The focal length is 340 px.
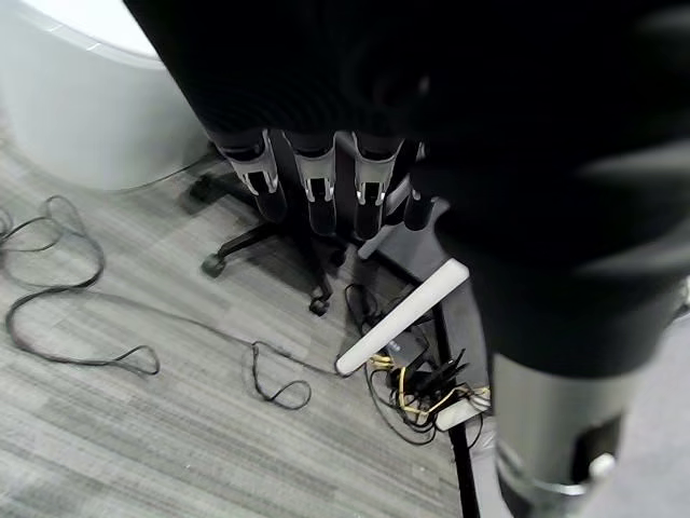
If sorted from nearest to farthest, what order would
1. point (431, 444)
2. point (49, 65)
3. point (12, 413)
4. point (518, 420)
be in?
point (518, 420) → point (12, 413) → point (49, 65) → point (431, 444)

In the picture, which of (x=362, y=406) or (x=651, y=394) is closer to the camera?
(x=651, y=394)

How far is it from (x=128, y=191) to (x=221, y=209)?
0.246 metres

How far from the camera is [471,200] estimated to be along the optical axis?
0.182 feet

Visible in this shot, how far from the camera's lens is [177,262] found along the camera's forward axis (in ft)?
2.680

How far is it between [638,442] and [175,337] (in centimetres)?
92.6

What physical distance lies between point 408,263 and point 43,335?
121.2cm

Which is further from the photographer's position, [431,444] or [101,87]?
[431,444]

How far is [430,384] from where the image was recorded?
977 millimetres

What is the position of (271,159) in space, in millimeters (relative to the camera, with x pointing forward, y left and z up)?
(126, 30, 45)

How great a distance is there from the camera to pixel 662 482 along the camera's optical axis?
56.2 cm

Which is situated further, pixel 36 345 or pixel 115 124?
pixel 115 124

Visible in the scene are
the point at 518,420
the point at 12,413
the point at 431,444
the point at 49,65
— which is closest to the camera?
the point at 518,420

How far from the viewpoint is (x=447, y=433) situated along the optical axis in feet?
3.244

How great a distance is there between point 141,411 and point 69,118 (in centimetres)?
63.7

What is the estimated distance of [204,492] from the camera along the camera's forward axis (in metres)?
0.552

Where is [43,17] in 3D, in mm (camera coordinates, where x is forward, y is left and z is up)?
(567, 536, 453)

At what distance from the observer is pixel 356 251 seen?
140.1 centimetres

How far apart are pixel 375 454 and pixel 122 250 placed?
2.474 ft

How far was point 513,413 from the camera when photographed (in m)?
0.084

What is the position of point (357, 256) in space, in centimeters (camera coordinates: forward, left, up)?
(138.8, -2.5, 9.0)

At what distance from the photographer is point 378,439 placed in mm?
845

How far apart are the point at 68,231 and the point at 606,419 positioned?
911 millimetres
